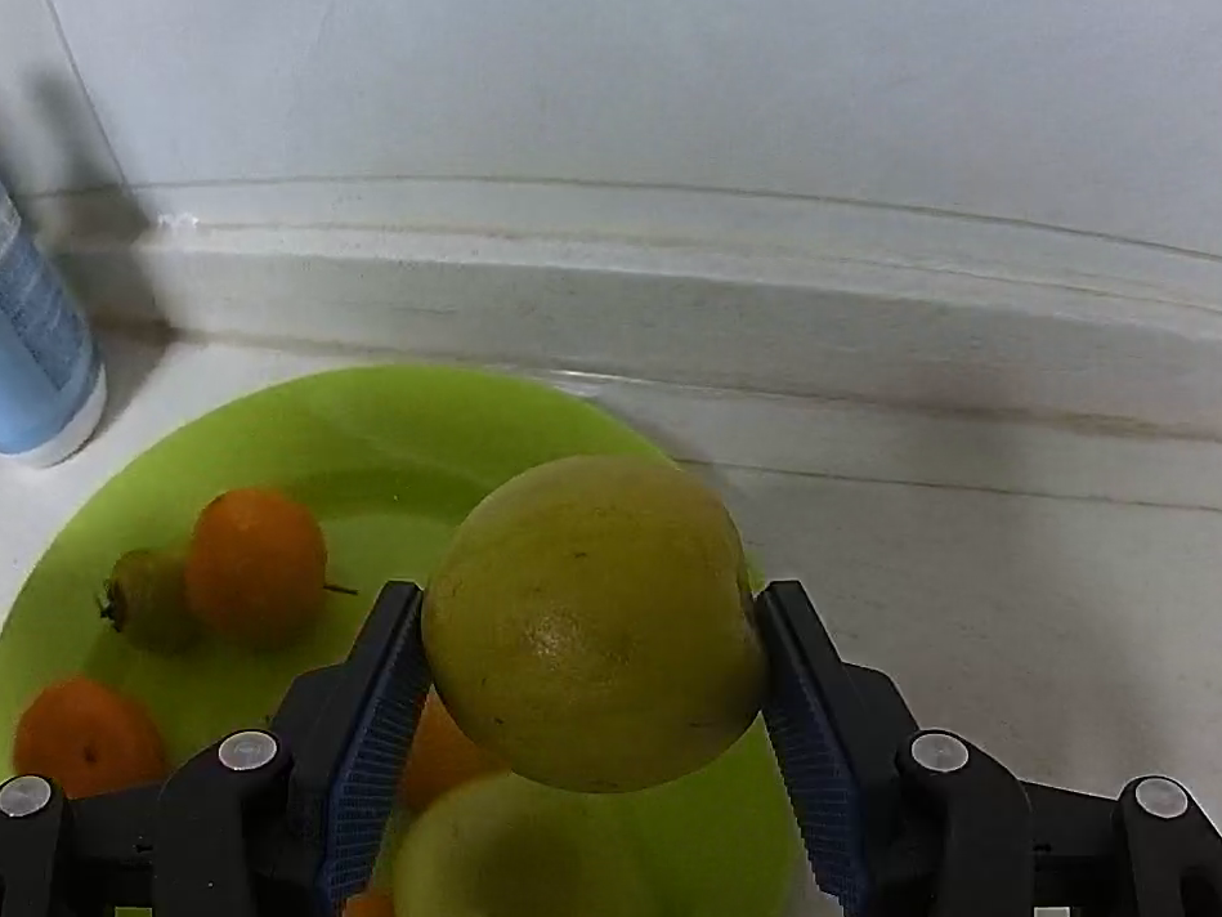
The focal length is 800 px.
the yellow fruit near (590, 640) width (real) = 45 mm.
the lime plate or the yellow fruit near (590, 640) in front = The yellow fruit.
